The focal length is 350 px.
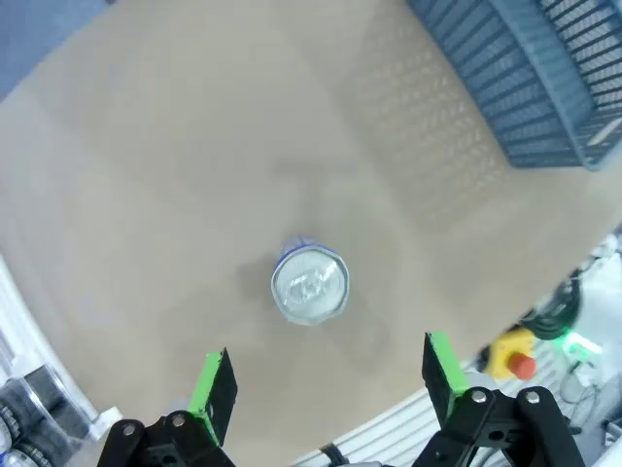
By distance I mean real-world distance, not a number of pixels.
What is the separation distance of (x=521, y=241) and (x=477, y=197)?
82 millimetres

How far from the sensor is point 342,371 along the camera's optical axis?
0.37 metres

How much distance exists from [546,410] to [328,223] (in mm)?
286

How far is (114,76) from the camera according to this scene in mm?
320

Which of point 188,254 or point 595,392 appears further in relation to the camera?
point 595,392

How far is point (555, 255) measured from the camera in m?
0.37

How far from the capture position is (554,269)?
1.232 feet

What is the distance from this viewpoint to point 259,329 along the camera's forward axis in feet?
1.17

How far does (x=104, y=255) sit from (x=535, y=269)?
0.50m

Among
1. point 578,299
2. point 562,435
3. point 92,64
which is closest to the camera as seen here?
point 562,435

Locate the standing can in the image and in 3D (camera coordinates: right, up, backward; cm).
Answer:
[311, 285], at (0.0, -3.0, -22.5)

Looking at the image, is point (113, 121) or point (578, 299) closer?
point (113, 121)

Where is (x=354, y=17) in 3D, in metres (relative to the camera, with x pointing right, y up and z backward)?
(0.047, 0.240, -0.331)

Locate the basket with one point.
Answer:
(545,68)

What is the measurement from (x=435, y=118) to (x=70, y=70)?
1.395 feet

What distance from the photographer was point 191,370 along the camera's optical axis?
0.36m

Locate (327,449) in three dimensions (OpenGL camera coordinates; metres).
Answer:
(0.026, -0.349, -0.514)

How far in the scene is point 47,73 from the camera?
310 millimetres

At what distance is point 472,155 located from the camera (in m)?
0.35
